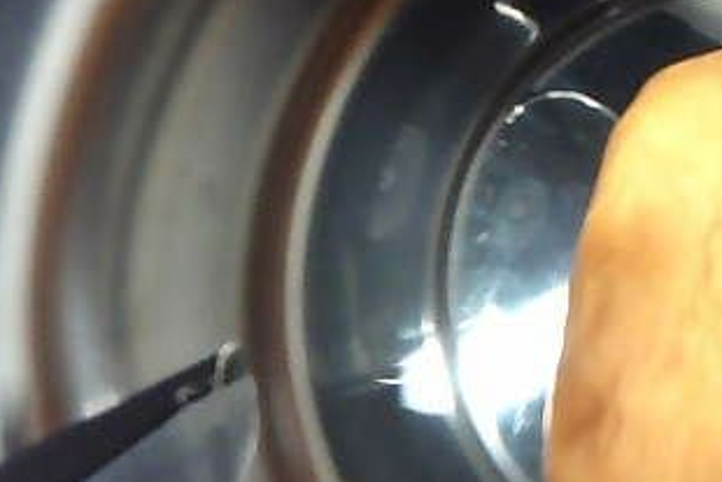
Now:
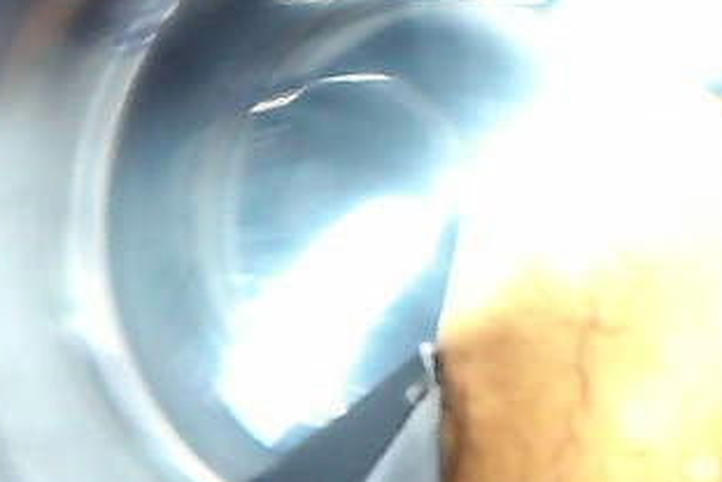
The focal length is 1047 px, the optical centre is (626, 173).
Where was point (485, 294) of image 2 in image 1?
moved
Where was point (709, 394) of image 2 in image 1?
moved
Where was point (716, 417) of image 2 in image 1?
moved
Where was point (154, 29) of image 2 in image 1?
out of view
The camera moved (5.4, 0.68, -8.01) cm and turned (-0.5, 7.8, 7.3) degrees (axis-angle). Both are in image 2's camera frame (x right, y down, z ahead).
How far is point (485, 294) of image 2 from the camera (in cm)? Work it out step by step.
In image 1: it moved, so can't triangulate
Depth ≈ 12.5 cm
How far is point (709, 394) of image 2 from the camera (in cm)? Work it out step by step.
In image 1: it moved, so can't triangulate
Depth ≈ 11.8 cm
